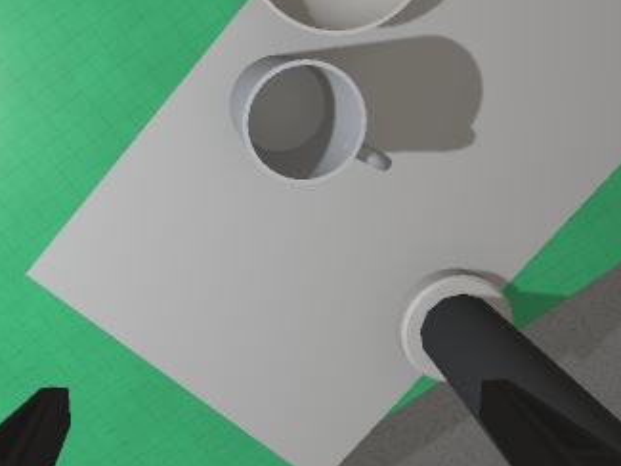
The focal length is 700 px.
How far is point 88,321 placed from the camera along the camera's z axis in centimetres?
53.3

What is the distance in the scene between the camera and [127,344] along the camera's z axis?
541 millimetres

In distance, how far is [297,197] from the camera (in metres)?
0.53

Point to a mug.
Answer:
(300,119)

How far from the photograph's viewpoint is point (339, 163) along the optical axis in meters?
0.42

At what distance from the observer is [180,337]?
54.8 centimetres

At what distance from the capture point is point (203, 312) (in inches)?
21.47
